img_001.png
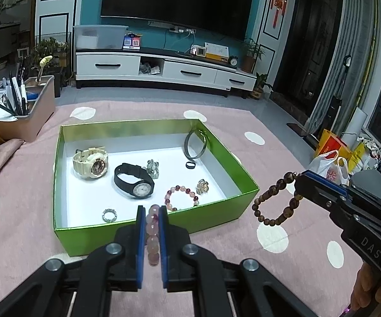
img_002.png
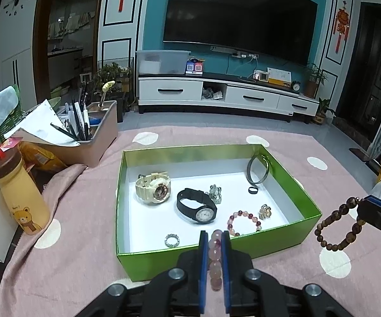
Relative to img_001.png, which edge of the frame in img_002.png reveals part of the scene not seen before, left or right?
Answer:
left
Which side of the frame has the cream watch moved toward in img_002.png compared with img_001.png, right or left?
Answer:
right
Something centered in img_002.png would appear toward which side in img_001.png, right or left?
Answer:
left
